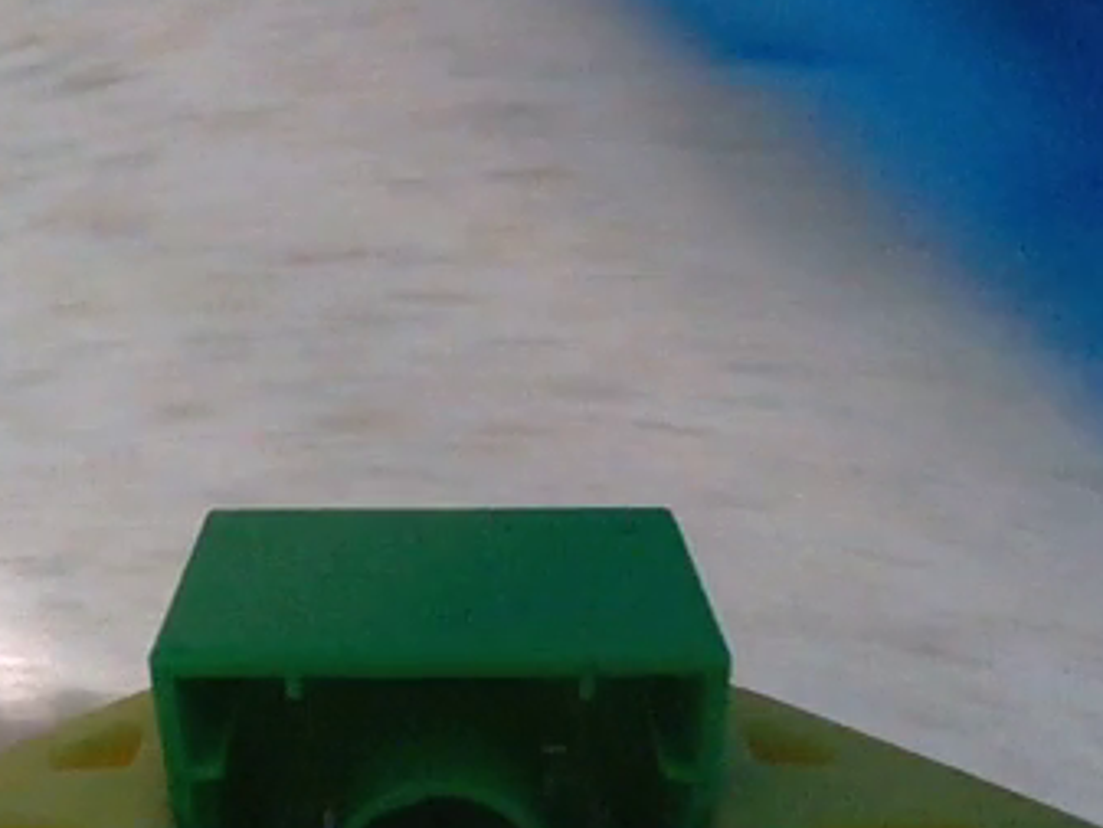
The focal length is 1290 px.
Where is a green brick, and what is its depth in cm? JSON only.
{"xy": [440, 718], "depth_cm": 7.6}
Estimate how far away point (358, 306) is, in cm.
18.3
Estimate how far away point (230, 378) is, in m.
0.184
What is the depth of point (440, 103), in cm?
18.0
